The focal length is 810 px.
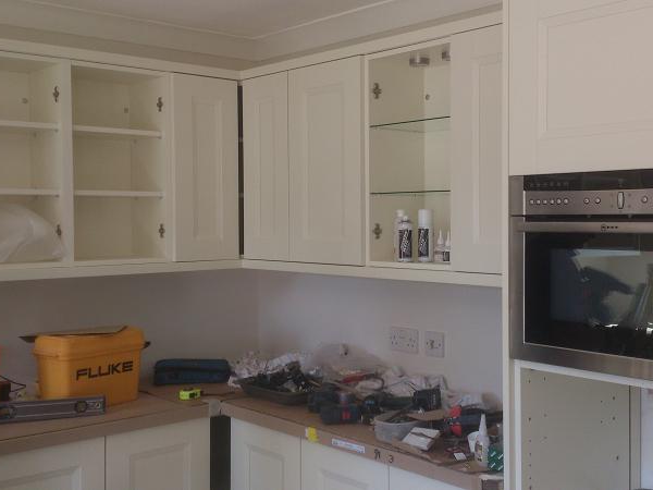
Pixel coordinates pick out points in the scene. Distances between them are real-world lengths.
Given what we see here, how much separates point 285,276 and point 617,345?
7.37ft

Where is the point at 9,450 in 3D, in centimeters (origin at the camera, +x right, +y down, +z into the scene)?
(-103, 66, 265)

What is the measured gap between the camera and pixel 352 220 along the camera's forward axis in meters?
2.95

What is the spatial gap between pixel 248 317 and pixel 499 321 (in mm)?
1498

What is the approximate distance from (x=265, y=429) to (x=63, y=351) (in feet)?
2.60

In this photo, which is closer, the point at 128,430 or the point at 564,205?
the point at 564,205

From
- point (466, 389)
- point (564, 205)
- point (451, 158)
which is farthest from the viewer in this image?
point (466, 389)

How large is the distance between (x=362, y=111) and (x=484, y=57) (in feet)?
1.82

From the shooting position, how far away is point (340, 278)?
362 centimetres

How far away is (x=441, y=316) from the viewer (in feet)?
10.4

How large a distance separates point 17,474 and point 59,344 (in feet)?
1.61

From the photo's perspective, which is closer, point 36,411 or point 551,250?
point 551,250

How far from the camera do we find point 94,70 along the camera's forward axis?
315 centimetres

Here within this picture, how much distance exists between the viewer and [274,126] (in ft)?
10.8

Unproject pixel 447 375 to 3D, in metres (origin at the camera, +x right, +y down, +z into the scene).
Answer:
(0.47, 0.50, 3.15)

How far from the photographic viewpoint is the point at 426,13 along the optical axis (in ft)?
10.2

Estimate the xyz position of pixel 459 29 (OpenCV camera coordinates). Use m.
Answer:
(0.42, -0.68, 2.56)

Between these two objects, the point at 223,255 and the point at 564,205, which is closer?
the point at 564,205

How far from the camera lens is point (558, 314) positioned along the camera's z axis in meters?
1.99

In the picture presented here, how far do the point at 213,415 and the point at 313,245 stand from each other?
2.56 feet

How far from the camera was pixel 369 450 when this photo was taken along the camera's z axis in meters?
2.60

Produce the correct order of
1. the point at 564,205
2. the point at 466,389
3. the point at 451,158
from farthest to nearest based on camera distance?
1. the point at 466,389
2. the point at 451,158
3. the point at 564,205

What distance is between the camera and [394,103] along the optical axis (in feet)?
9.61
